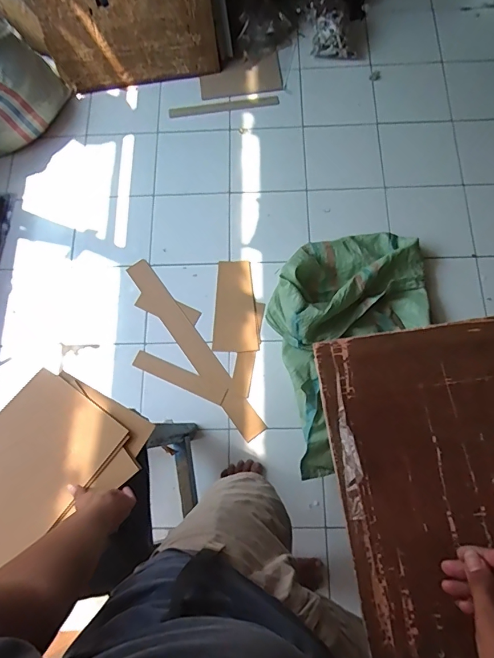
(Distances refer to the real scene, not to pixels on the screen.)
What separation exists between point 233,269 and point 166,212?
0.392 m

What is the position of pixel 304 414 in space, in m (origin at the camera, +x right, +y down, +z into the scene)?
(0.181, 0.269, 1.343)

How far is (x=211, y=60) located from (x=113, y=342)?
131.5 cm

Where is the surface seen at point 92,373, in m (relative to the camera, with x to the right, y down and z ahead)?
(-0.555, 0.159, 1.533)

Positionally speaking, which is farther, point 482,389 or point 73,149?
point 73,149

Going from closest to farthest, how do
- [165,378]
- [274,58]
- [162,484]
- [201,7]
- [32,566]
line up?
[32,566]
[162,484]
[165,378]
[201,7]
[274,58]

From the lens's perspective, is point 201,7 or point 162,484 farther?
point 201,7

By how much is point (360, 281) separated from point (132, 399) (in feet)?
2.940

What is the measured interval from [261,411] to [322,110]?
4.303 feet

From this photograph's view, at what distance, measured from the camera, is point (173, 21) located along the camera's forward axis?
1.761m

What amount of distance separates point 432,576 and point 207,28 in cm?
204.7

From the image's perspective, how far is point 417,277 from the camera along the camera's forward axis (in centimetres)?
152.1

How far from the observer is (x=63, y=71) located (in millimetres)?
1841

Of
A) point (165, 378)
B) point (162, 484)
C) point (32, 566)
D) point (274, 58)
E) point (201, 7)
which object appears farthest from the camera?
point (274, 58)

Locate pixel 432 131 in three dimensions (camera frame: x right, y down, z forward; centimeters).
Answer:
(77.1, -82.1, 177.4)

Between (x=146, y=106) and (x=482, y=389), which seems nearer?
(x=482, y=389)

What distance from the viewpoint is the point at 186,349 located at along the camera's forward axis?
1538 millimetres

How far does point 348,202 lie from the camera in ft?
5.499

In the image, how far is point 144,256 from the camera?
1.652m

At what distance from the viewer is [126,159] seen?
1.805 m

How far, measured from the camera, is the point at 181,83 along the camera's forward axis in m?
1.890

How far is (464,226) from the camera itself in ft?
5.319

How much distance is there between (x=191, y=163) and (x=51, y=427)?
1310 millimetres
